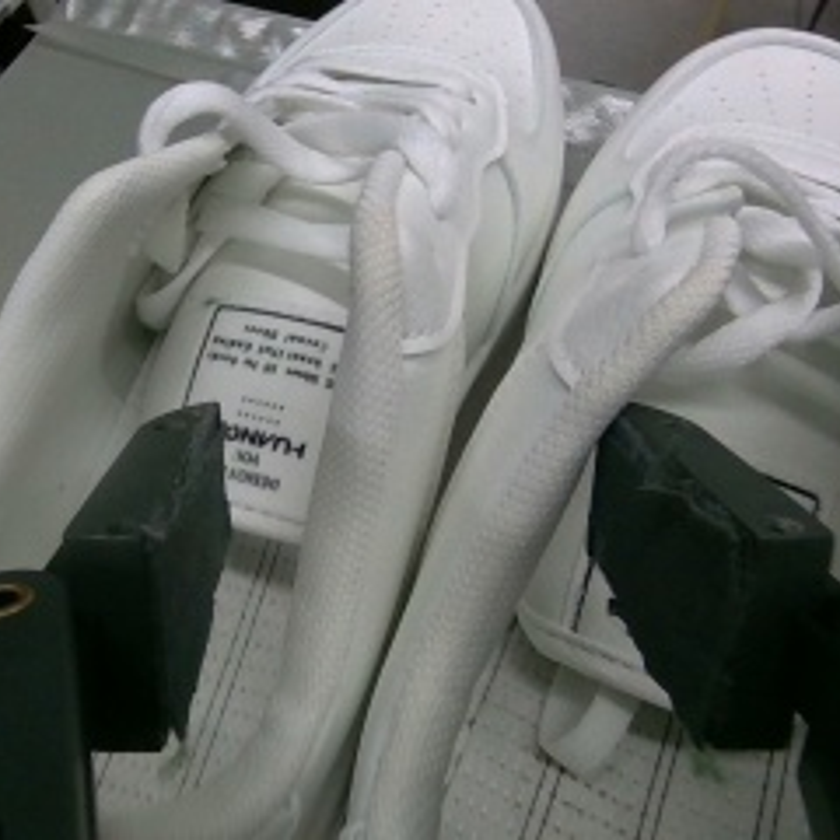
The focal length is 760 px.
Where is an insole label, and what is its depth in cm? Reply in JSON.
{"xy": [264, 372], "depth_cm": 15.9}
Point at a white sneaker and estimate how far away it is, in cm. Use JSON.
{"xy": [761, 229], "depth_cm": 14.5}
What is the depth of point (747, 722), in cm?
7.3
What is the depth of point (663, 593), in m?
0.082
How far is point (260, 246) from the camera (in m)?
0.167
